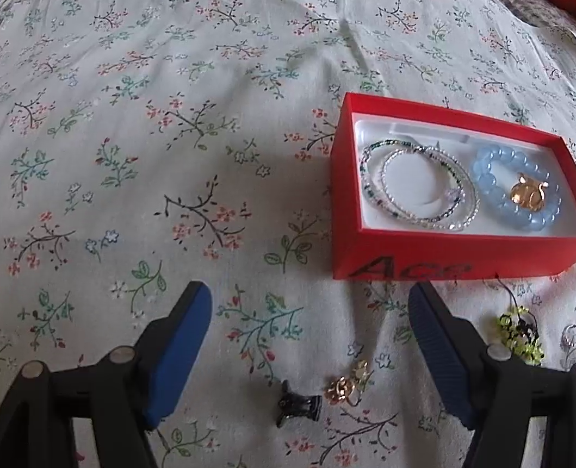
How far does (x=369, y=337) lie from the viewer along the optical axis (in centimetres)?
17.5

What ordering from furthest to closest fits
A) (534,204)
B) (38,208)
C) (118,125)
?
(118,125) → (38,208) → (534,204)

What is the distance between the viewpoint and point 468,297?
17.8 centimetres

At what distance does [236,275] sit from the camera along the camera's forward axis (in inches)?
7.32

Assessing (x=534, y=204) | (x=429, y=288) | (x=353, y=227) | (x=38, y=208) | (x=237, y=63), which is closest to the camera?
(x=429, y=288)

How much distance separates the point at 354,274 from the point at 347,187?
0.05m

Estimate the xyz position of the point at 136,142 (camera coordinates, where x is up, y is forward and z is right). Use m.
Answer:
(0.065, 0.222, -0.113)

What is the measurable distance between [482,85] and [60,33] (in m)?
0.54

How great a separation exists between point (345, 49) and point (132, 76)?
20.8cm

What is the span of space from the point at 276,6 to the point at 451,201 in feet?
1.03

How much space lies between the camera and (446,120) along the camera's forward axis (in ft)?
0.61

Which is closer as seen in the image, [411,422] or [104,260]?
[411,422]

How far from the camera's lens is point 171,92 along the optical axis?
0.806 ft

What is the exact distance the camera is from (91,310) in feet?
0.54

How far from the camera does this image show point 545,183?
6.59 inches

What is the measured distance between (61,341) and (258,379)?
4.52 inches

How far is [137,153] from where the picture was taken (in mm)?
218

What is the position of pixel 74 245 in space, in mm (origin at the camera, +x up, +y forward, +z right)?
(-10, 178, -132)

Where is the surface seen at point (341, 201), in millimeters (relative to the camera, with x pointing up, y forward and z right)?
(17, 176, 29)

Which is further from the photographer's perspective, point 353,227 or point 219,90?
point 219,90

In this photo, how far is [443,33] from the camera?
34.1cm

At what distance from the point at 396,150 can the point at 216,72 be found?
0.570 ft

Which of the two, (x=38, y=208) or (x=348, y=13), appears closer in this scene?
(x=38, y=208)
